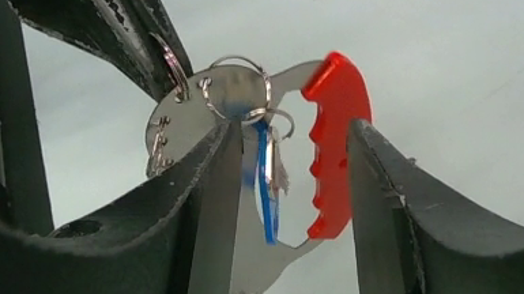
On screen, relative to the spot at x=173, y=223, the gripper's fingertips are higher.
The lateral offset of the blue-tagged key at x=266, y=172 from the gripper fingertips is 1 centimeter to the left.
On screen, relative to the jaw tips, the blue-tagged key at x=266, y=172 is lower.
